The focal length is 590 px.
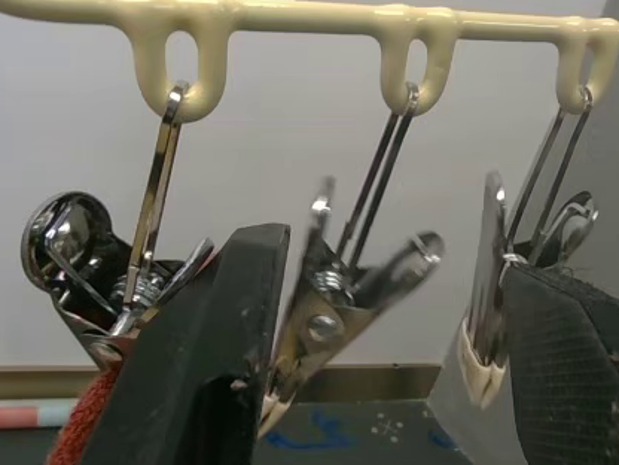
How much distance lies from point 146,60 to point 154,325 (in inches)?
2.72

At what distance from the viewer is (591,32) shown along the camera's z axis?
156mm

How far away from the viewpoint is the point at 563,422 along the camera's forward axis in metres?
0.08

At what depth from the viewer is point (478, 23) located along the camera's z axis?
146 millimetres

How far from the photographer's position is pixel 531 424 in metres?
0.08

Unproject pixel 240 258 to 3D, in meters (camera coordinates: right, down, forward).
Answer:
(-0.010, 0.004, 0.087)

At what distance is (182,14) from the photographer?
12.2 cm

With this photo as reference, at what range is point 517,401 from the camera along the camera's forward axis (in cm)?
9.2

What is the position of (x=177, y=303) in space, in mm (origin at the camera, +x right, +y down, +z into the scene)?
(-17, 9, 78)

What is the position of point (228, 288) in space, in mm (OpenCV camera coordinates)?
(-11, 7, 78)

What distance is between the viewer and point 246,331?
0.238 feet

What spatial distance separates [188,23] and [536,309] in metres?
0.09

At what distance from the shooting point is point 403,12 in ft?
0.45

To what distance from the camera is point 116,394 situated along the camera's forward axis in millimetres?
69
